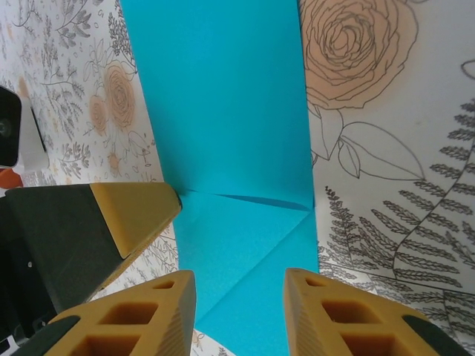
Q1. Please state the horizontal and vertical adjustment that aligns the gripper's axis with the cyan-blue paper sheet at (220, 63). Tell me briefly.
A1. Translate 0.8 centimeters left and 6.1 centimeters up.

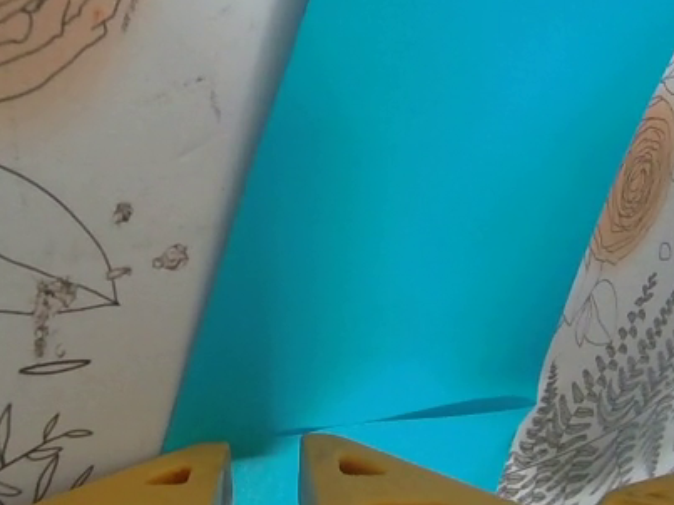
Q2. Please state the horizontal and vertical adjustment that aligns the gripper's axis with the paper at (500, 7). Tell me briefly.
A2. Translate 3.6 centimeters right and 5.9 centimeters up.

